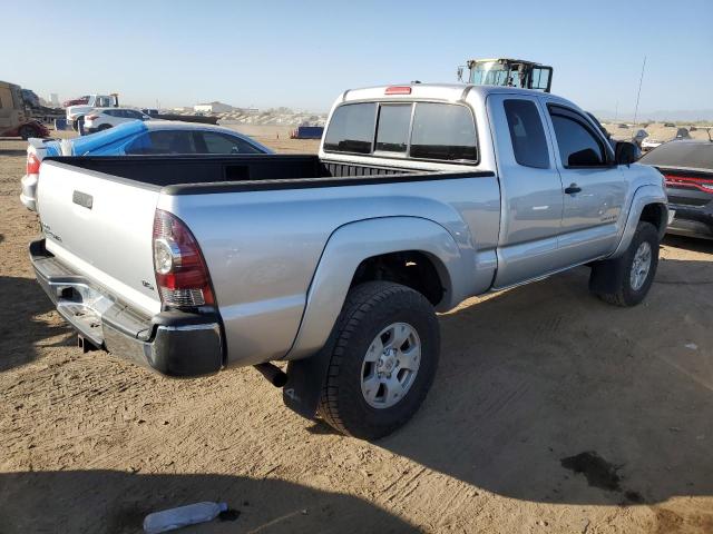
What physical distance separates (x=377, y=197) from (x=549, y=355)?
2.32 m

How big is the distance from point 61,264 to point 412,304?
211 cm

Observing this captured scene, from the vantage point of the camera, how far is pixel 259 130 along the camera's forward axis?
47.7m

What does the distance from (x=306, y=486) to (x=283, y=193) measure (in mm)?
1503

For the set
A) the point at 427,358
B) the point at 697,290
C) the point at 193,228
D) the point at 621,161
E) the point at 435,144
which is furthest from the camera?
the point at 697,290

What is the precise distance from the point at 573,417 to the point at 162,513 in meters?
2.50

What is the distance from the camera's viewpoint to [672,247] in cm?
843

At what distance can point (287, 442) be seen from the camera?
3.10 metres

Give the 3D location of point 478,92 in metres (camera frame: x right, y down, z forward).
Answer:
(0.86, -1.23, 3.77)

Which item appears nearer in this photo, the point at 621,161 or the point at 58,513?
the point at 58,513

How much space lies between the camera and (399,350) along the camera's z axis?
314cm

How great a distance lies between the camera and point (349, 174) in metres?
4.84

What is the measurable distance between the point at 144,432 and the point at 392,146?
2793mm

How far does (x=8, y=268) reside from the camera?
5.75 metres

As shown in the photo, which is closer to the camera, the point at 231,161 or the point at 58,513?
the point at 58,513

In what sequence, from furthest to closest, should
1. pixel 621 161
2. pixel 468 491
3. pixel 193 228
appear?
pixel 621 161
pixel 468 491
pixel 193 228

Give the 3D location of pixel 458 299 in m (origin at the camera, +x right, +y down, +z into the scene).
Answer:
(0.67, 0.22, 3.50)

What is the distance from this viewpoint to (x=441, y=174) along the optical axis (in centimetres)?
325

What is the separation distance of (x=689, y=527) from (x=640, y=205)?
134 inches

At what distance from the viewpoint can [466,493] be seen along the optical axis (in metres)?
2.75

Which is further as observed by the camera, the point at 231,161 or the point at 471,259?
the point at 231,161

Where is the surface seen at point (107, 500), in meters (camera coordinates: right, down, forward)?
(-1.21, 1.13, 2.58)

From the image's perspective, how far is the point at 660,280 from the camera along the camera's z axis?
6.51 meters
